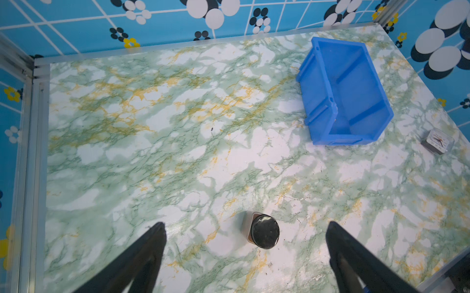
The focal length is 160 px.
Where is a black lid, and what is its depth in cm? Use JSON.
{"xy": [265, 227], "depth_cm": 25.0}
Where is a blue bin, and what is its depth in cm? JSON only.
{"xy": [350, 113], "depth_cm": 47.9}
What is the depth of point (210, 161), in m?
0.38
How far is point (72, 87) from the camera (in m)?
0.38
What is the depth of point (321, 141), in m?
0.39
